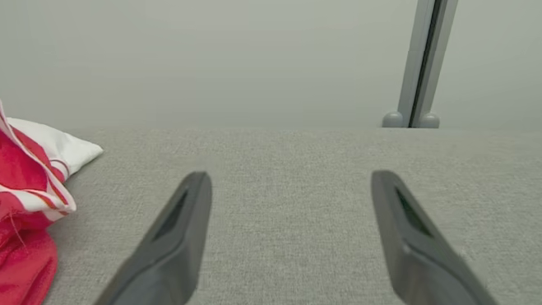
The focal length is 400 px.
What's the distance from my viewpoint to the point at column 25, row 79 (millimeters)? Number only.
787
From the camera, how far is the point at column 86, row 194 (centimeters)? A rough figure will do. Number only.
35
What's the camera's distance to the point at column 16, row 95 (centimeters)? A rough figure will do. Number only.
81
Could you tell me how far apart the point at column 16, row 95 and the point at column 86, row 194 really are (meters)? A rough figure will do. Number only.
0.58
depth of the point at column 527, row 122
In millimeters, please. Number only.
785
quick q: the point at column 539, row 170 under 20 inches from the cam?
yes
